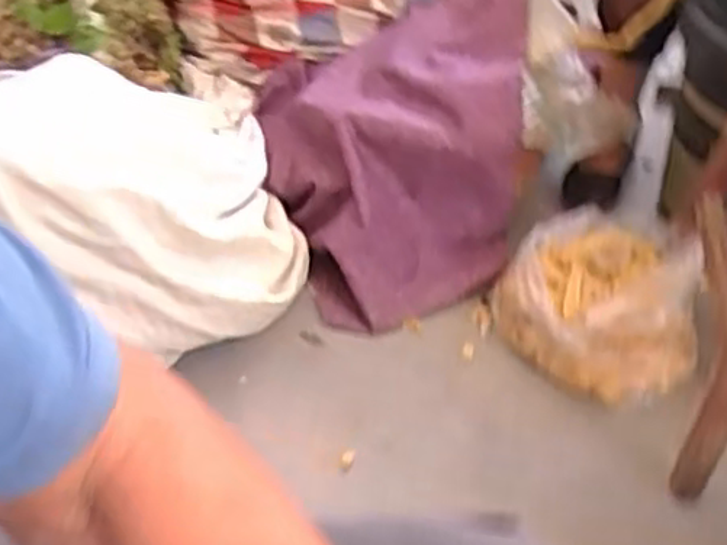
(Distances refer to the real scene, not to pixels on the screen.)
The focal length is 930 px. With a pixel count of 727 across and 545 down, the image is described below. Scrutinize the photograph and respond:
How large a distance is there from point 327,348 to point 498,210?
0.303m

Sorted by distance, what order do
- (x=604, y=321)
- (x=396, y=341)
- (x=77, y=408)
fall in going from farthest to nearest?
(x=396, y=341) → (x=604, y=321) → (x=77, y=408)

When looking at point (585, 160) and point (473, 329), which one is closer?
point (473, 329)

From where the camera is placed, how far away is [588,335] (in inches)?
42.72

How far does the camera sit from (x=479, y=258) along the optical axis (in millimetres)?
1308

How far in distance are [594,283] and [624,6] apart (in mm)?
407

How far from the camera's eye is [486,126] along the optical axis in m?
1.264

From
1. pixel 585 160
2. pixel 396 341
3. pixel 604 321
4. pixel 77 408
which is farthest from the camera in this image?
pixel 585 160

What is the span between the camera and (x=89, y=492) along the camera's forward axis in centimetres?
30.9

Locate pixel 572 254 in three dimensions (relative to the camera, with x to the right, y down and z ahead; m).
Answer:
(0.266, -0.023, 1.184)

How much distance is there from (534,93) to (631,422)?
1.493 ft

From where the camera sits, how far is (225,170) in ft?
4.081

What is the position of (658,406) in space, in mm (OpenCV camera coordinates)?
(360, 164, 1131)

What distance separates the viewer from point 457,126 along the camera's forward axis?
1.275 meters

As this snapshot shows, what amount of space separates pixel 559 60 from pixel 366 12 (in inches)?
19.55

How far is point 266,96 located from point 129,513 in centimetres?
137.5

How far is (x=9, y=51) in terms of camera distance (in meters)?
1.366

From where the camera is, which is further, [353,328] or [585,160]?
[585,160]

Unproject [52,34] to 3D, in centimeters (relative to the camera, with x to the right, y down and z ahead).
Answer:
(-43.7, -33.6, 132.9)

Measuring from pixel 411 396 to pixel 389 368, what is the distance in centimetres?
5.8

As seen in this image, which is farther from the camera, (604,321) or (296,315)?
(296,315)

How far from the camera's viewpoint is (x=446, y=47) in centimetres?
137.8

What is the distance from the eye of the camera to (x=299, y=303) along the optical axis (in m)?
1.258
